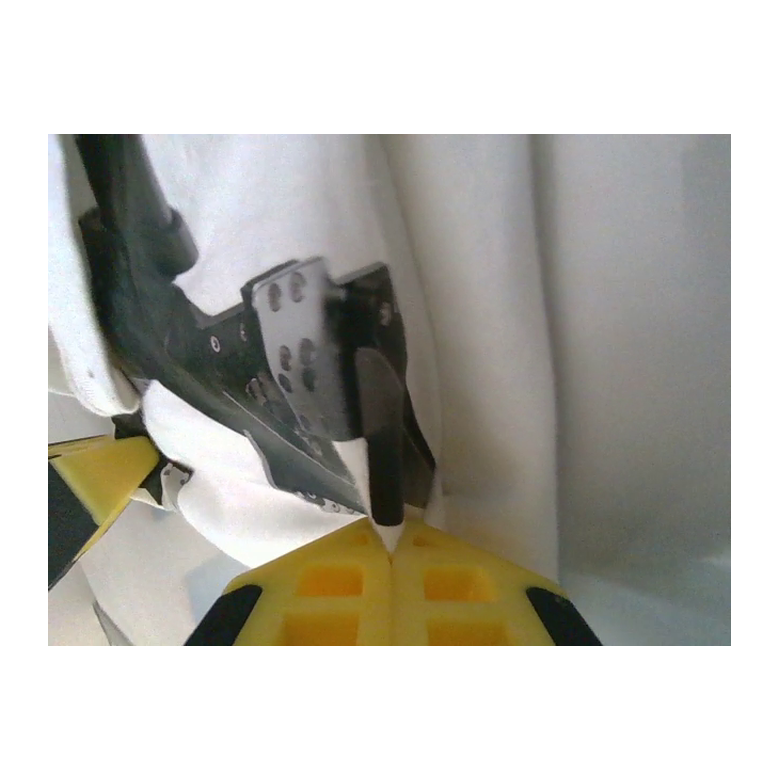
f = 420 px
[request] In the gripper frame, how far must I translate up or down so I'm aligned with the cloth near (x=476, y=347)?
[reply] Up by 43 mm.
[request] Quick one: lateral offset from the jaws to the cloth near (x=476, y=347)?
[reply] Right by 16 mm.
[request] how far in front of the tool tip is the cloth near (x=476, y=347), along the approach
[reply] Approximately 7 mm.
